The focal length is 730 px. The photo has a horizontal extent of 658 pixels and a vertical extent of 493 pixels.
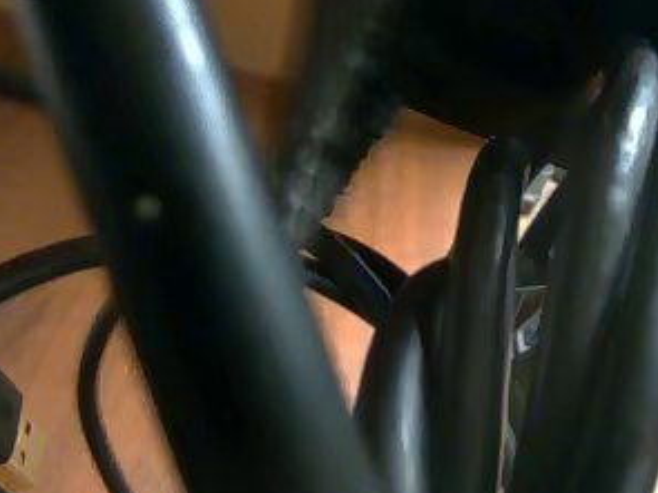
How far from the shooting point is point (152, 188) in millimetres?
50

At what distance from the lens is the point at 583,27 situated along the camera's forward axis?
121 millimetres

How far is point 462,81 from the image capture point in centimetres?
14.1

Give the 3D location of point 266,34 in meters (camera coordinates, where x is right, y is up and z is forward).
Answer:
(-0.068, 0.247, 0.880)

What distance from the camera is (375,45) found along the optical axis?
0.13m

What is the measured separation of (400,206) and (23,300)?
0.36 meters

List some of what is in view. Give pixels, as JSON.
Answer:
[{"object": "strands", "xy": [346, 286]}]

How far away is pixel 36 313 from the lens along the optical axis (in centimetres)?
58.4

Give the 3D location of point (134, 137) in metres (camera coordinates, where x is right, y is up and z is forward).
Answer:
(-0.012, 0.007, 0.050)

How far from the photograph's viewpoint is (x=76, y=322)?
58.5 centimetres

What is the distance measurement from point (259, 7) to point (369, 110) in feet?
2.52

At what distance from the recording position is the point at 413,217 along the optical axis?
76.5 centimetres

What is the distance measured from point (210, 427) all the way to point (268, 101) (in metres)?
0.85

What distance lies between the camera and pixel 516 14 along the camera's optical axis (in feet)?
0.41
